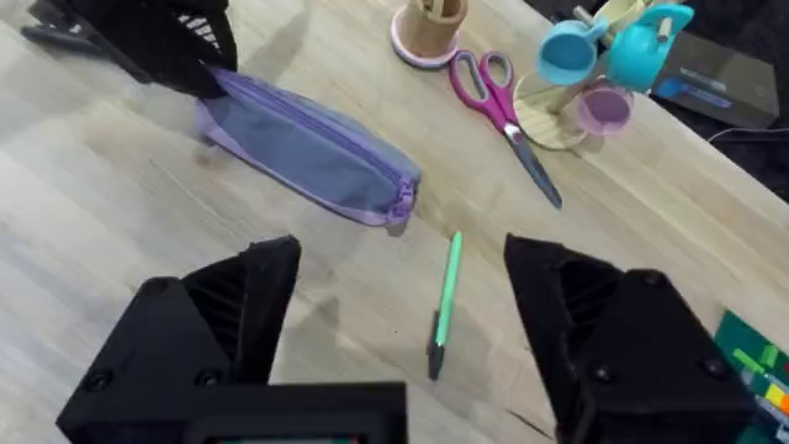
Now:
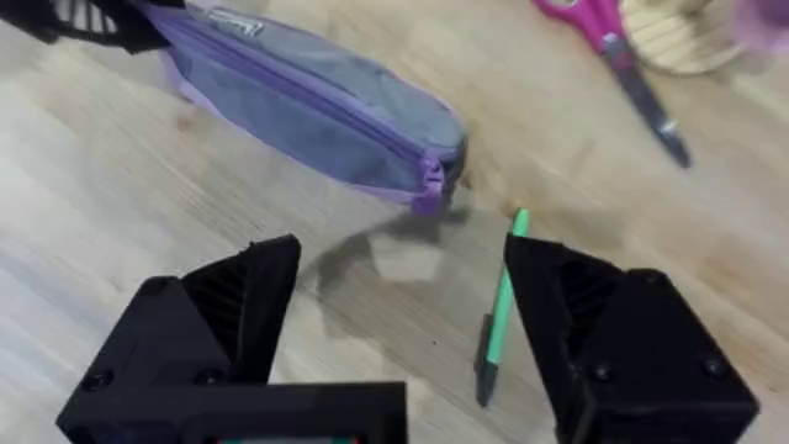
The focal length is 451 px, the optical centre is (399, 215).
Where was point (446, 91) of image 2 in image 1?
[402, 150]
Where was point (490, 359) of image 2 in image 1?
[437, 343]
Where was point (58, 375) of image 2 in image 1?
[61, 370]
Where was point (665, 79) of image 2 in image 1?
[542, 151]
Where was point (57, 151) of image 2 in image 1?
[90, 175]
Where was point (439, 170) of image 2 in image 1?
[410, 188]
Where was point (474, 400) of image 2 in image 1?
[426, 377]
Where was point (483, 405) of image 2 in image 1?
[434, 380]
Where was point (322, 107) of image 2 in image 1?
[335, 141]
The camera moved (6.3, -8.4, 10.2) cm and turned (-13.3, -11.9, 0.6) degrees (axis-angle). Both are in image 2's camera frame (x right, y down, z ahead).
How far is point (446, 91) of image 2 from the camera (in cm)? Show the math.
Same point in image 1: (402, 150)
Lens distortion: small
Without the rotation = (402, 150) rotated by (13.3, 11.9, -0.6) degrees = (500, 33)
Disparity in y = 33 − 91 = -58 px
Pixels from centre = 33 − 215 = -182 px
Depth = (focal length × move down − pixels from centre × move ahead) ÷ disparity = (451 × (-8.4) − (-182) × 10.2) ÷ (-58) = (-3788.4 − (-1856.4)) ÷ (-58) = -1932 ÷ (-58) = 33.3 cm
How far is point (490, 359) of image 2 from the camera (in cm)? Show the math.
Same point in image 1: (437, 343)
Lens distortion: small
Without the rotation = (437, 343) rotated by (13.3, 11.9, -0.6) degrees = (532, 237)
Disparity in y = 237 − 359 = -122 px
Pixels from centre = 237 − 215 = 22 px
Depth = (focal length × move down − pixels from centre × move ahead) ÷ disparity = (451 × (-8.4) − 22 × 10.2) ÷ (-122) = (-3788.4 − 224.4) ÷ (-122) = -4012.8 ÷ (-122) = 32.9 cm
